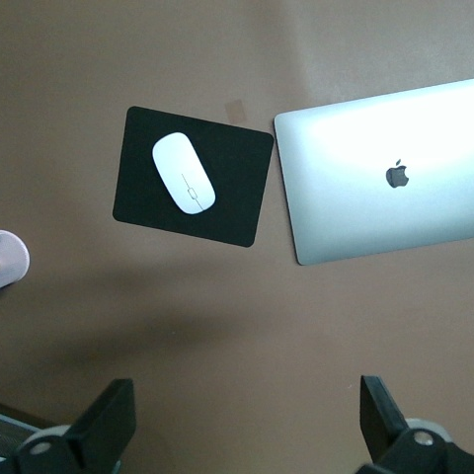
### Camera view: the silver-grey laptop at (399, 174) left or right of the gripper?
right

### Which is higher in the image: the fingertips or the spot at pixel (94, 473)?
the fingertips

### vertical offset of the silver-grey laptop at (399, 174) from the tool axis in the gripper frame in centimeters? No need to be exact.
up 12cm

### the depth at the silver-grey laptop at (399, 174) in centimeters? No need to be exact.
about 52cm

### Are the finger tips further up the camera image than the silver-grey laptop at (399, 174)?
no

